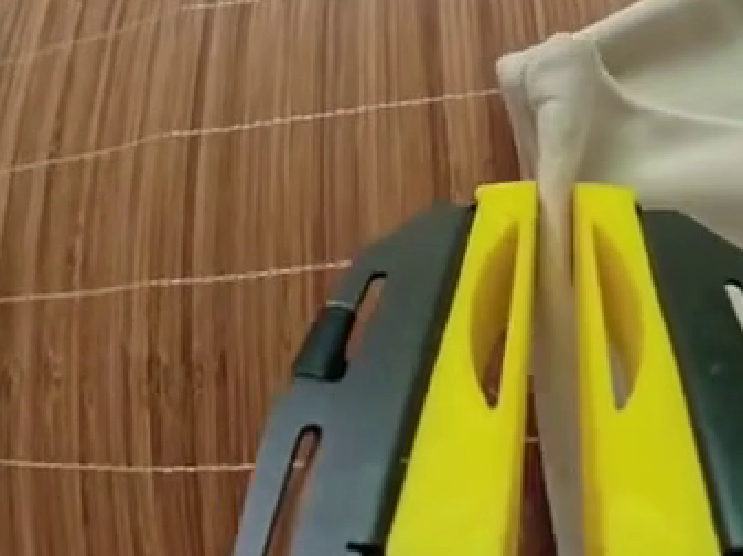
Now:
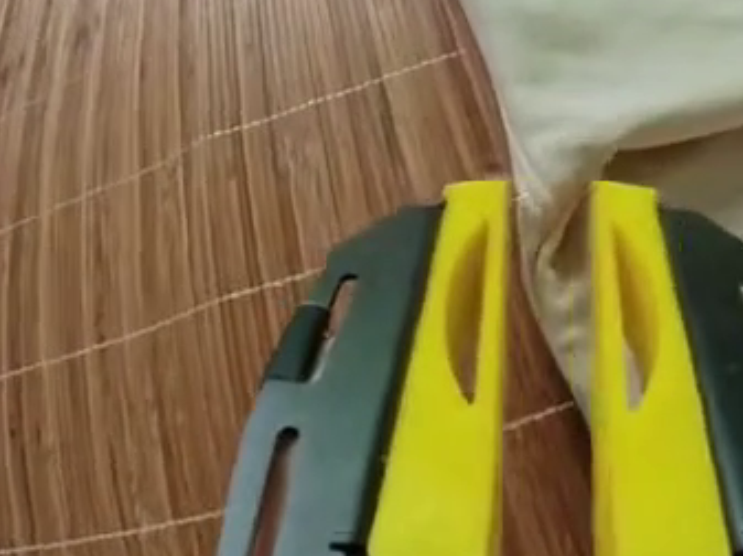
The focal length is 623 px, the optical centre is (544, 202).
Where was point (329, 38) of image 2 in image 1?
out of view
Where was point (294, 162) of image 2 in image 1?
out of view
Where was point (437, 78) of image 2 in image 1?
out of view
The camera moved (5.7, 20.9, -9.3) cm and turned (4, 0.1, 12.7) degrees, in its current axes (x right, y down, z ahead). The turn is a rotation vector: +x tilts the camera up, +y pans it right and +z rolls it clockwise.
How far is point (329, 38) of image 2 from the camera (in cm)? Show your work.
In image 1: out of view, so can't triangulate
Depth: about 24.8 cm
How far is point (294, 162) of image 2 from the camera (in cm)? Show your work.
In image 1: out of view, so can't triangulate
Depth: about 22.6 cm
